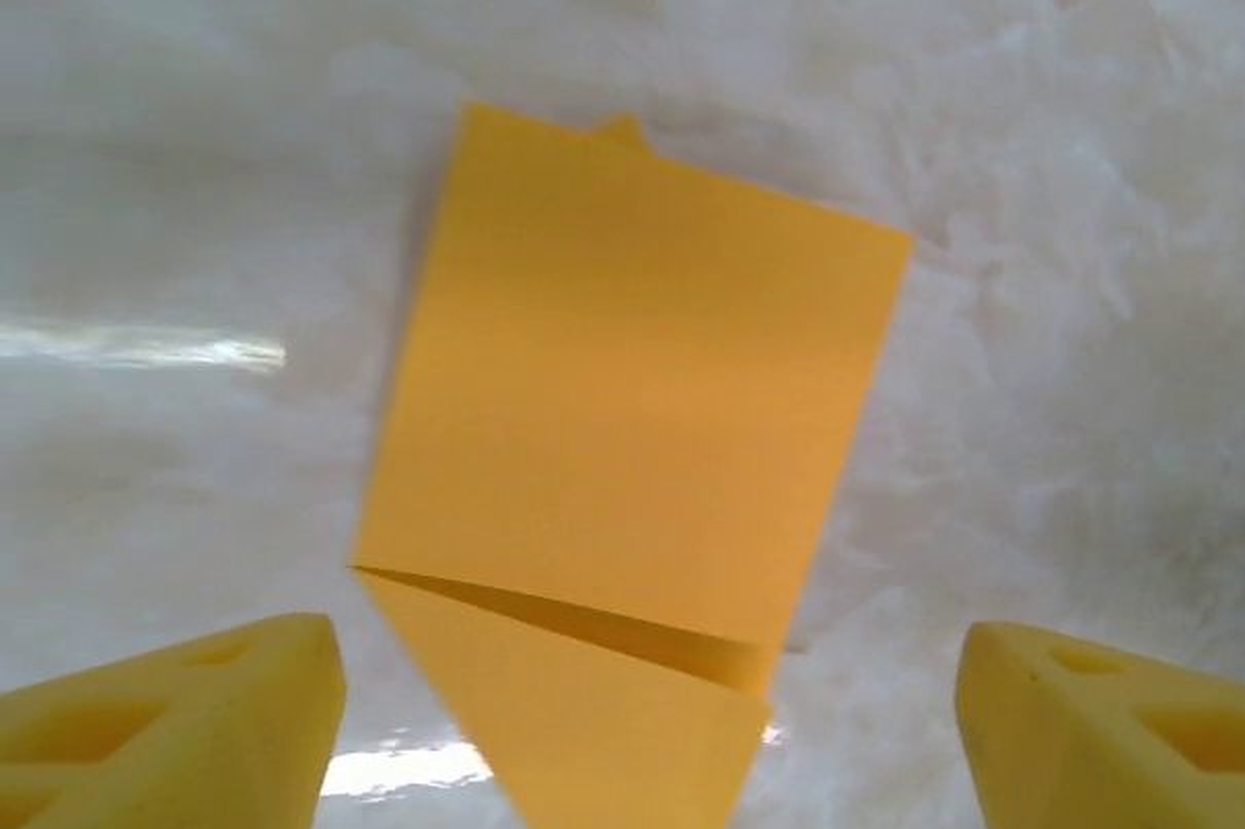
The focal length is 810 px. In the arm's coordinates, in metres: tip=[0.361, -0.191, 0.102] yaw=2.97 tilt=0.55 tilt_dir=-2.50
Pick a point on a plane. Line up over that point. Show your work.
Plane: pixel (641, 441)
Where the gripper would land: (507, 511)
Gap right in the picture ≈ 0.025 m
Gap up in the picture ≈ 0.014 m
Picture right, in the arm's axes = (cos(yaw), sin(yaw)) = (cos(2.97), sin(2.97)) = (-0.985, 0.171)
Picture up, in the arm's axes = (-sin(yaw), cos(yaw)) = (-0.171, -0.985)
Move = gap right × picture right + gap up × picture up = 0.025 × (-0.985, 0.171) + 0.014 × (-0.171, -0.985) = (-0.027, -0.010) m
Target = tip + move = (0.361, -0.191) + (-0.027, -0.010) = (0.334, -0.201) m
Length of the move = √((-0.027)² + (-0.010)²) = 0.029 m
Lined up already (within 0.02 m)? 0.029 ≥ 0.02, so no
